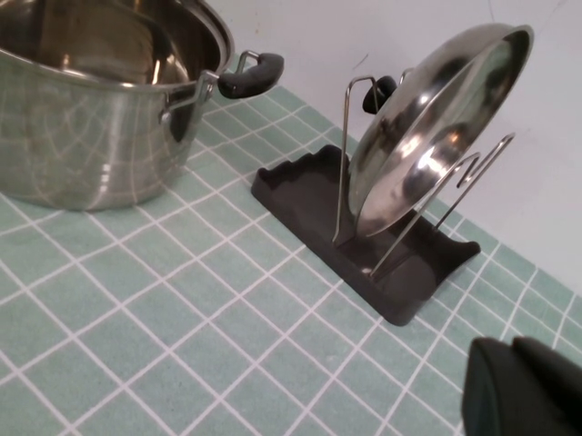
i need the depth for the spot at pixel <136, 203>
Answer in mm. 466 mm
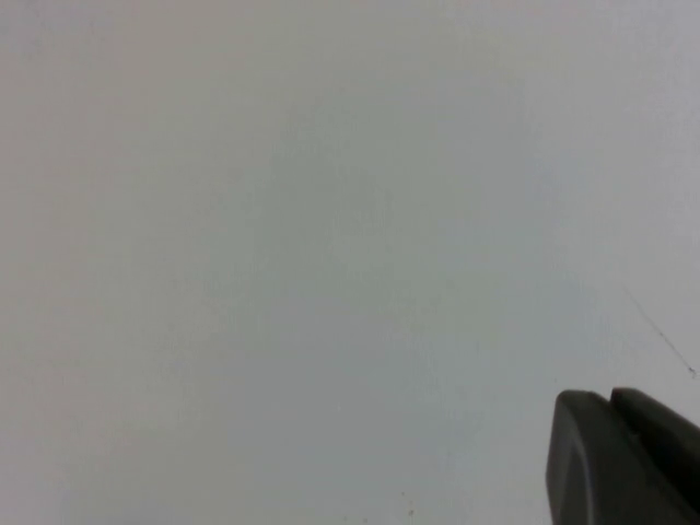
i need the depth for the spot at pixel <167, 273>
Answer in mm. 564 mm
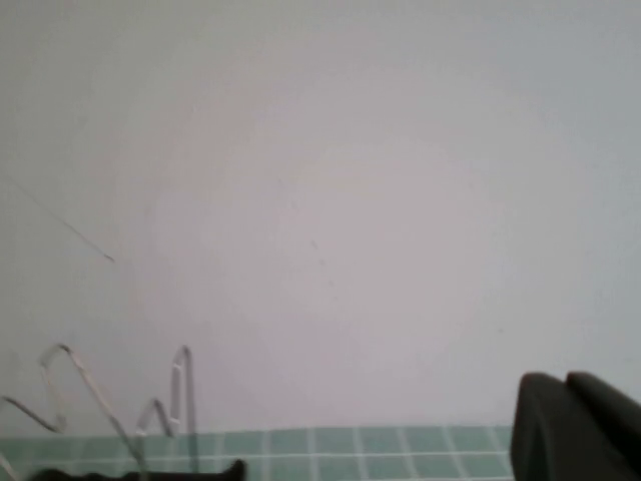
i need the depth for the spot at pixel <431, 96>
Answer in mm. 483 mm
